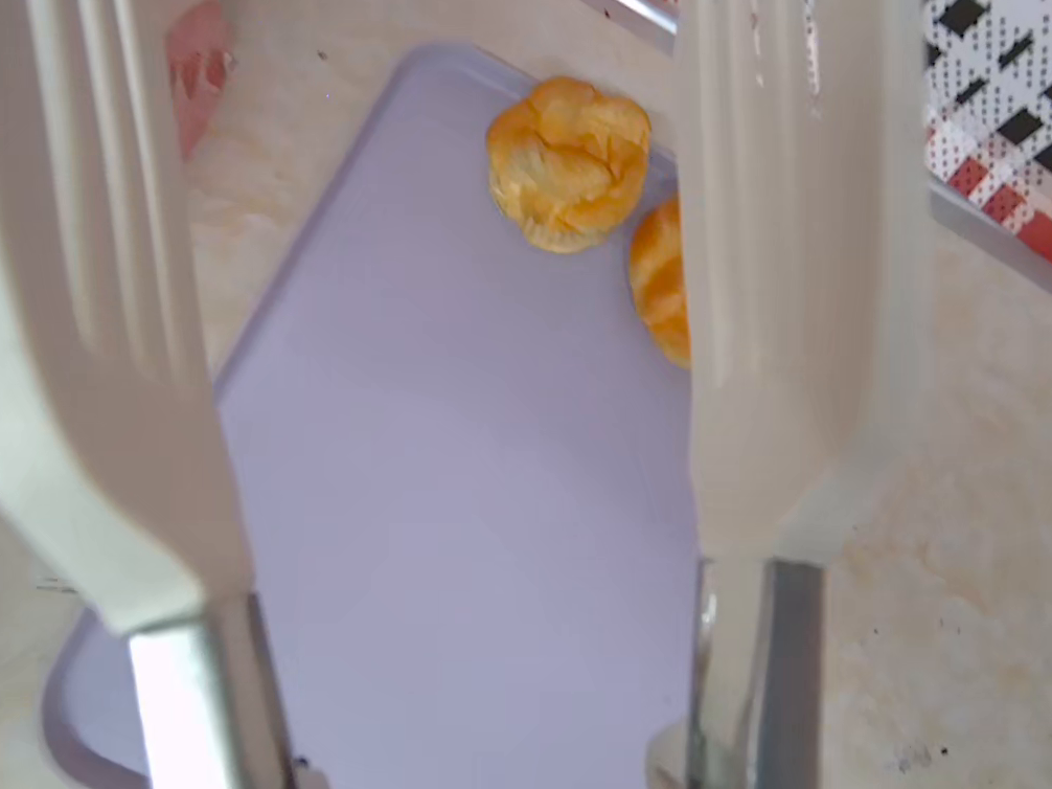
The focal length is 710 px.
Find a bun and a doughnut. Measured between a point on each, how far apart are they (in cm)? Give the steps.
Bun: at (572, 161), depth: about 34.9 cm
Doughnut: at (660, 274), depth: about 36.8 cm
Gap across the image: about 6.8 cm
Depth gap = 36.8 - 34.9 = 1.9 cm
Distance = sqrt(gap across the image^2 + depth gap^2) = sqrt(6.8^2 + 1.9^2) = 7.1 cm
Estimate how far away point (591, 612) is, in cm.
33.5
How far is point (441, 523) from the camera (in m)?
0.33
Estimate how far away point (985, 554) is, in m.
0.40
